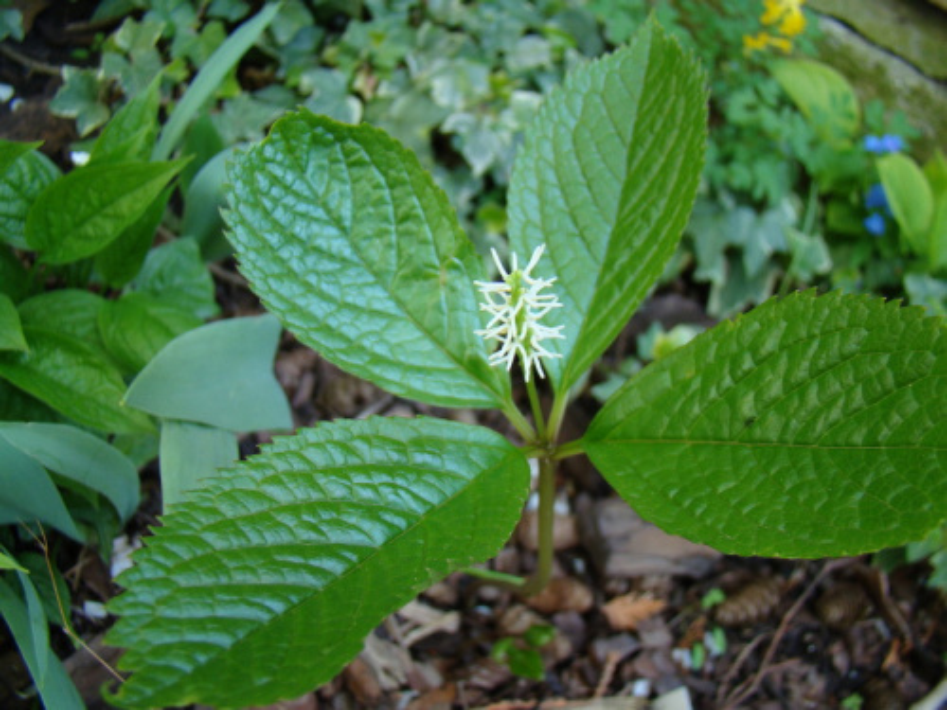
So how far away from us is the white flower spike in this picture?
0.343 meters

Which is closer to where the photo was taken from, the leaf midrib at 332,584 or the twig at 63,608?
The leaf midrib

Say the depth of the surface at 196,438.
0.418 meters

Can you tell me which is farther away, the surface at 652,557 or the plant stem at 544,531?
The surface at 652,557

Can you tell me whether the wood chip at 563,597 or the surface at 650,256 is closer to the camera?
The surface at 650,256

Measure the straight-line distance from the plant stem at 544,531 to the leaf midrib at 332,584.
0.115 meters

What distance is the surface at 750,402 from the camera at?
0.342 meters

